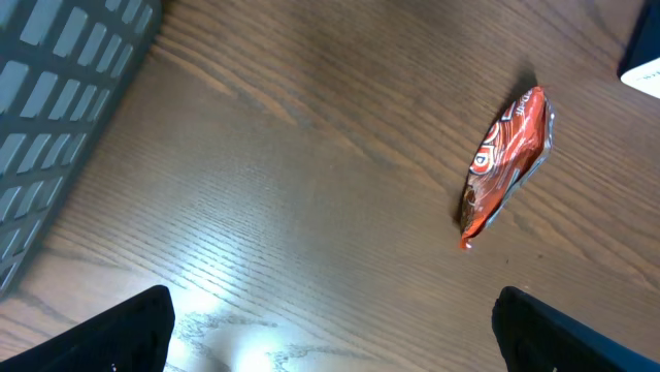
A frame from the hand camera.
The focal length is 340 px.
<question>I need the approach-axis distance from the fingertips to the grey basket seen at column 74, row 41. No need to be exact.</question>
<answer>~5 inches</answer>
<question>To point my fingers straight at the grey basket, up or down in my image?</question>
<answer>up</answer>
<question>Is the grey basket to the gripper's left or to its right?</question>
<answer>left</answer>
